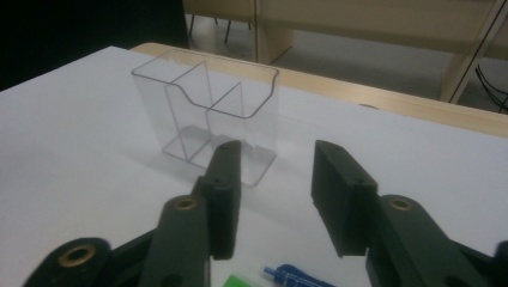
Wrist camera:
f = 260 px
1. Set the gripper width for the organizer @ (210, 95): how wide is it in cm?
Approx. 13.4 centimetres.
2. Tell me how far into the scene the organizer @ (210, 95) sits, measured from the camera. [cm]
Approx. 28.8 centimetres.
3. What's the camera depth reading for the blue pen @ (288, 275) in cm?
Approx. 18.8 centimetres.
